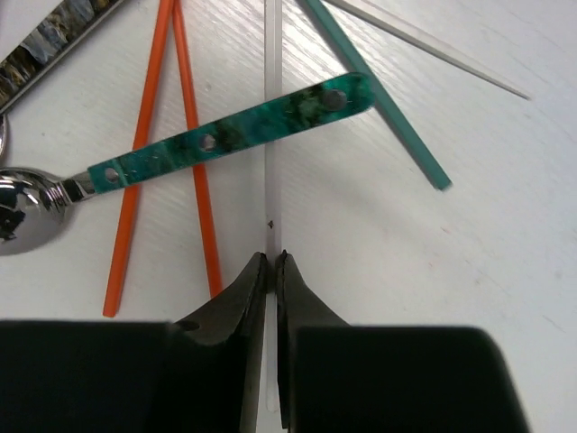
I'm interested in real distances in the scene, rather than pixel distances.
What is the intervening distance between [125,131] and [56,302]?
110mm

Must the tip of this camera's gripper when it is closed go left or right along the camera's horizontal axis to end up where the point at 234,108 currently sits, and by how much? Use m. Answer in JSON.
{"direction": "left", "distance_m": 0.019}

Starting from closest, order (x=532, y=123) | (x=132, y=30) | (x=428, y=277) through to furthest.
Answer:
(x=132, y=30)
(x=532, y=123)
(x=428, y=277)

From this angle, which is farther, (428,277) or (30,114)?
(428,277)

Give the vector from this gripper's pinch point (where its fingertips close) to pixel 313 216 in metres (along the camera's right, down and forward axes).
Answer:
(0.019, -0.020, 0.039)

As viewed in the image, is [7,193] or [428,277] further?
[428,277]

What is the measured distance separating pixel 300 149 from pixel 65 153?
0.115 metres

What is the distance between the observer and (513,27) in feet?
0.525

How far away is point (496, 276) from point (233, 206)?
158 millimetres

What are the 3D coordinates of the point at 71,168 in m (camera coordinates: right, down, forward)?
(-0.108, -0.027, 0.174)

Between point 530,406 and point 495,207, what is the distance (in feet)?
0.517

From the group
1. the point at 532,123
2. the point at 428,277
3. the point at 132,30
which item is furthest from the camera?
the point at 428,277

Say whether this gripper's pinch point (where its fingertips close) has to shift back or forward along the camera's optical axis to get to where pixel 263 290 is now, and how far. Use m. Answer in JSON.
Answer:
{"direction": "back", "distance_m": 0.026}

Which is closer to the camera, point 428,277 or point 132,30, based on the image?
point 132,30

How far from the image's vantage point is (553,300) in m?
0.214

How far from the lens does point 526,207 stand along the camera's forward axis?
192 mm

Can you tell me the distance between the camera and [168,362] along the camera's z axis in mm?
38

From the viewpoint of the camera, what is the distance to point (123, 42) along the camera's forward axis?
15.5 cm

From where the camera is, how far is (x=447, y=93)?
0.169 m

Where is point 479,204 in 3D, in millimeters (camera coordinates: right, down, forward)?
(103, -10, 190)

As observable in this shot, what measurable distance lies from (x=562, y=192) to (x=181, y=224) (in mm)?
206

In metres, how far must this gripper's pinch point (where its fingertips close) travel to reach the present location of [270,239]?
0.033

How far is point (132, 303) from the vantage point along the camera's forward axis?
202 millimetres

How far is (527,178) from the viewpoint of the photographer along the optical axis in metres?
0.186

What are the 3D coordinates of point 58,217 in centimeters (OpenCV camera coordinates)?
(-11.3, -0.2, 17.1)

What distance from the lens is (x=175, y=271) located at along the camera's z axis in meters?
0.196

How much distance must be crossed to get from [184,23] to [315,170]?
8.9 centimetres
